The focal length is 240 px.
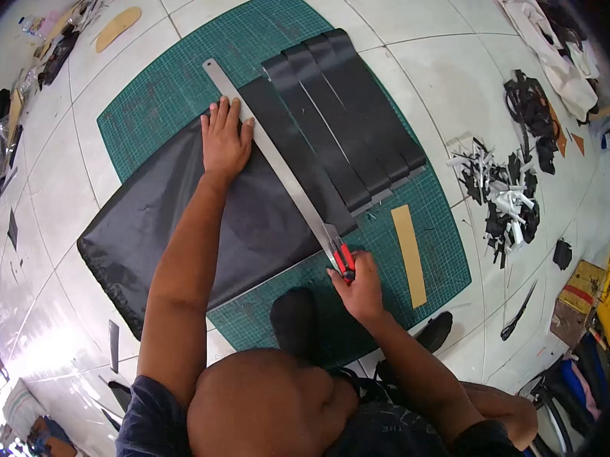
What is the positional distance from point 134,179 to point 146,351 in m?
0.390

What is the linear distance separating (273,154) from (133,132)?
34.3 cm

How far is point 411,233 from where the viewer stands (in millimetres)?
460

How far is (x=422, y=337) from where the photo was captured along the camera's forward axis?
0.507 m

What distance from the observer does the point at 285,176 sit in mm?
421

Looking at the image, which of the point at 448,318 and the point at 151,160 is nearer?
the point at 151,160

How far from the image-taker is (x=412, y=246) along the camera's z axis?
0.464 metres

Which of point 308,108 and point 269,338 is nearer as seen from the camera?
point 308,108

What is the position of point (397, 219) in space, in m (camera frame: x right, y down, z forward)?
(0.189, -0.019, 0.453)

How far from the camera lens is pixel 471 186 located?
45.1 centimetres

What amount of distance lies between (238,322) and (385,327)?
0.314m

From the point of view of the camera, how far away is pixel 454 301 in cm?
49.8

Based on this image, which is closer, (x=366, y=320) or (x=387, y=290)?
(x=366, y=320)

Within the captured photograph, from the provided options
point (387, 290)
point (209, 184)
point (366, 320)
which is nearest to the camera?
point (209, 184)

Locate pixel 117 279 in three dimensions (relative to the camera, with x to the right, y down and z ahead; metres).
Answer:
(-0.460, 0.124, 0.430)

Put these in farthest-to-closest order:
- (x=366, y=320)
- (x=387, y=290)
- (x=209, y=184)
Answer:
(x=387, y=290), (x=366, y=320), (x=209, y=184)

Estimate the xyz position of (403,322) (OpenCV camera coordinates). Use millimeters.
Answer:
(240, 224, 495)

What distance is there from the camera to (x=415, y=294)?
482 millimetres

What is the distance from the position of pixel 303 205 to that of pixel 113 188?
43.9 cm

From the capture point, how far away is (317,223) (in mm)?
429

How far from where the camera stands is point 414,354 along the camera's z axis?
325 millimetres

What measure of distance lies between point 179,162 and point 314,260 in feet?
1.113

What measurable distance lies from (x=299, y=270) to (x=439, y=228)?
327mm
